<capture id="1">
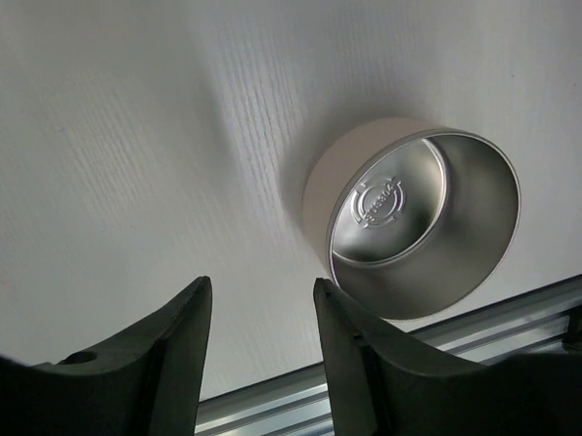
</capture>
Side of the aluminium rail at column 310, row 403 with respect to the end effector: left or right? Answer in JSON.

{"value": "right"}

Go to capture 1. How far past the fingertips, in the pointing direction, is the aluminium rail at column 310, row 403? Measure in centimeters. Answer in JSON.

{"value_cm": 2.7}

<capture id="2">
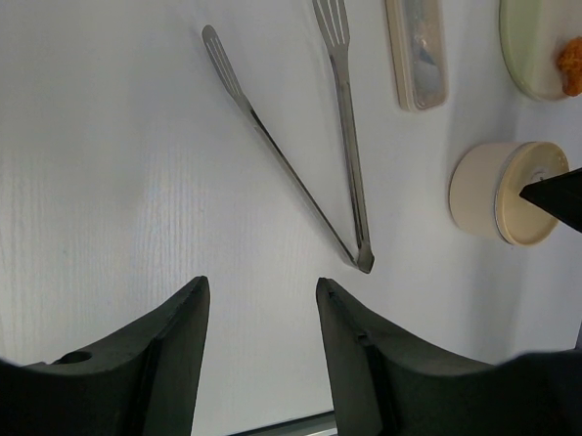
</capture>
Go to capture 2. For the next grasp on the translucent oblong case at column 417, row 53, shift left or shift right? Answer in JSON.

{"value": "right"}

